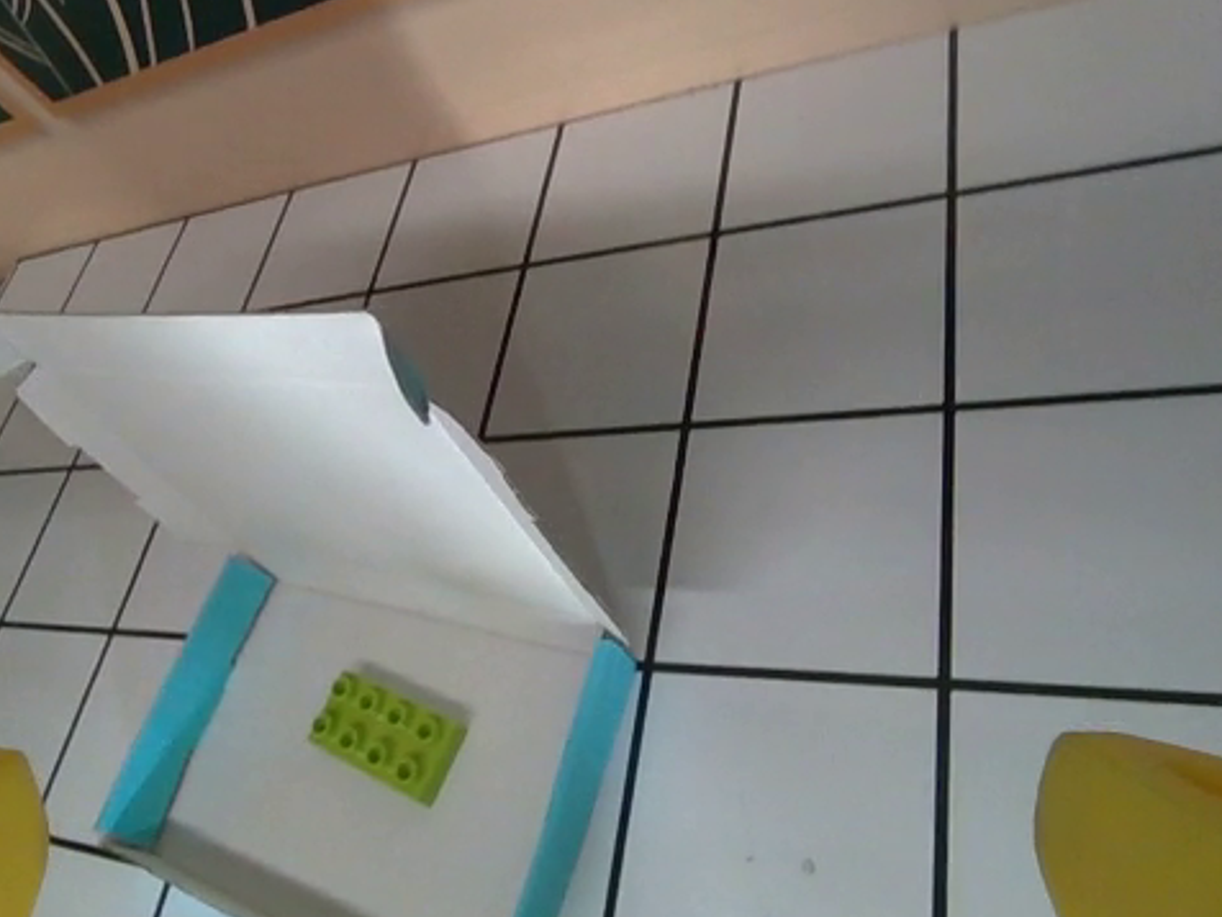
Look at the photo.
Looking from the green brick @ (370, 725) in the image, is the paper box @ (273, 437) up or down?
up
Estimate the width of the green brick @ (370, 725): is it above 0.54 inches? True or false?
true
